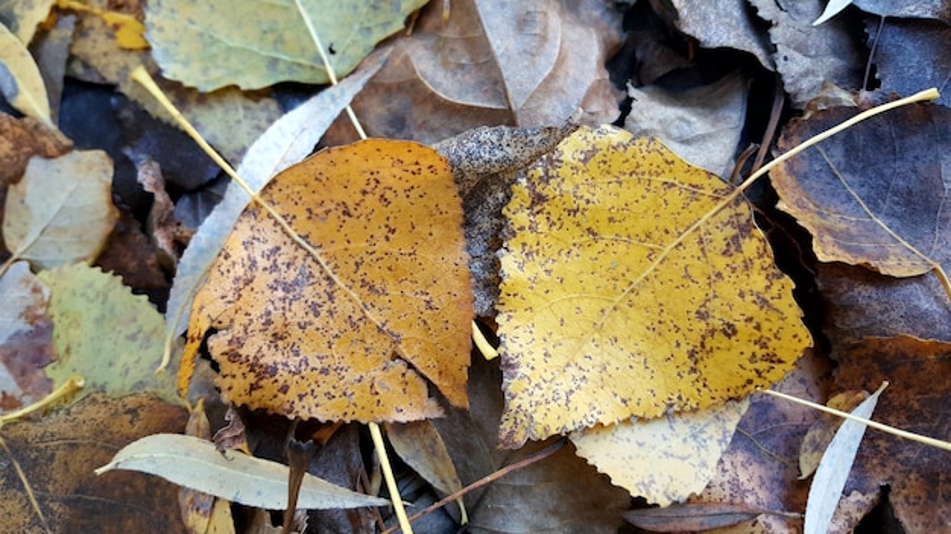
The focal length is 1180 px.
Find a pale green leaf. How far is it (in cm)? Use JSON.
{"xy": [230, 474], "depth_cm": 22.1}
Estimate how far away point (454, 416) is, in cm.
23.1
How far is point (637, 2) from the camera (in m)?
0.263
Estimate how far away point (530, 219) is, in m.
0.222
